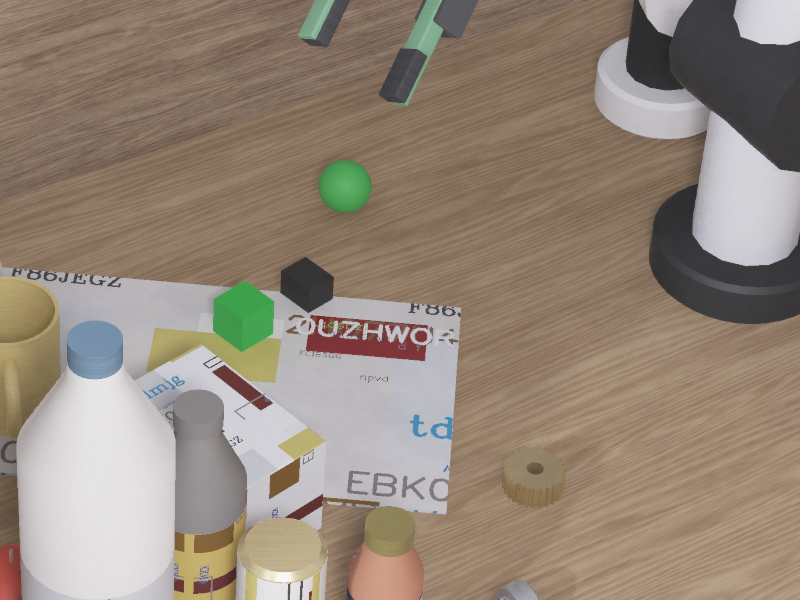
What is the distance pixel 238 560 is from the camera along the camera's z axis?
5.339 feet

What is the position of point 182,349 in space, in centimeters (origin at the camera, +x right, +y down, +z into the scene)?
(-15.3, 3.5, 195.2)

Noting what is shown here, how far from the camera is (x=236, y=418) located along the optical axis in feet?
5.857

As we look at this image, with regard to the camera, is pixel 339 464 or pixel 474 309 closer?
pixel 339 464

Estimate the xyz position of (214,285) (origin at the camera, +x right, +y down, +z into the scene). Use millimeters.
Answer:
(-134, -10, 2011)

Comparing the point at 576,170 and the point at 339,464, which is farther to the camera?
the point at 576,170

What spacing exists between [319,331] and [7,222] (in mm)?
257

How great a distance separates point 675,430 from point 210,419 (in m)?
0.424

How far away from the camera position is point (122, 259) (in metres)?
2.027

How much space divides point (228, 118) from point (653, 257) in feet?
5.105

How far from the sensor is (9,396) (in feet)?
5.947

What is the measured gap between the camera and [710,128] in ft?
6.466

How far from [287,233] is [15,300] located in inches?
9.99

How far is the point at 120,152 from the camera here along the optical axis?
3463 millimetres

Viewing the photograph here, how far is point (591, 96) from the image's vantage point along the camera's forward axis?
2.216m

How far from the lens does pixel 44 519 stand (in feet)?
5.016

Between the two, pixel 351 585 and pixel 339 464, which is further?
pixel 339 464
